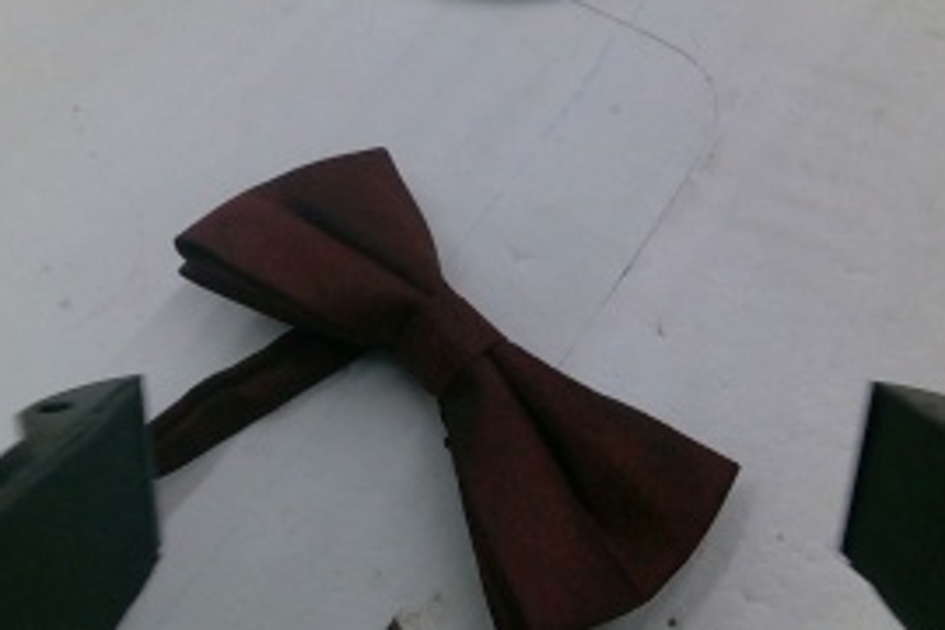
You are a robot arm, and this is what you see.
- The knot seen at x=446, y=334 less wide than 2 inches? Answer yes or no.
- Yes
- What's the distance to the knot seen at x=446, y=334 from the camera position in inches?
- About 5.9 inches
